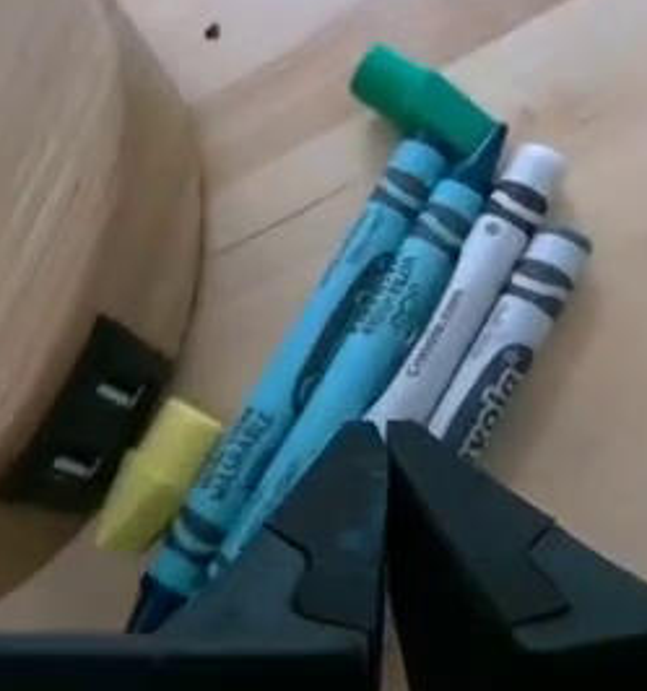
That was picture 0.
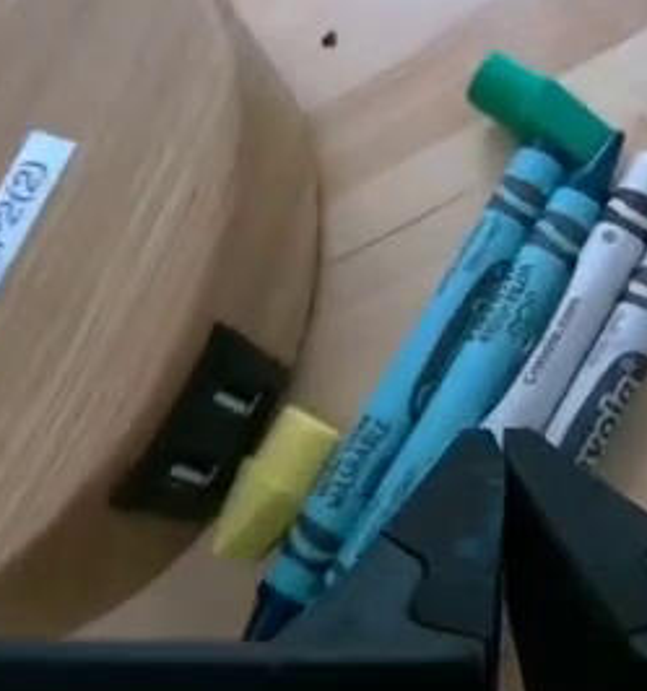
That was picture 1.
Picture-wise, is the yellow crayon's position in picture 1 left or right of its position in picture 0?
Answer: right
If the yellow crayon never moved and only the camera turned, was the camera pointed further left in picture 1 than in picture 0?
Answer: yes
